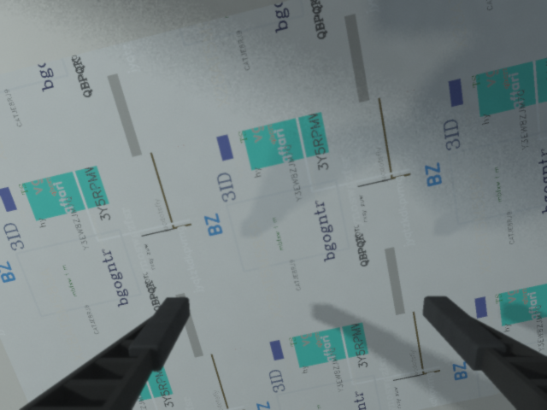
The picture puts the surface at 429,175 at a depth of 131mm.
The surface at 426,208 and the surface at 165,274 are 130mm apart.
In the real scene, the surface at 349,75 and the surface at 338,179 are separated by 46mm, point to point.
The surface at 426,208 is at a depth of 134mm.
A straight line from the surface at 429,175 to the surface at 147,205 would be 132mm long.
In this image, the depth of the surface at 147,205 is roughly 133mm.
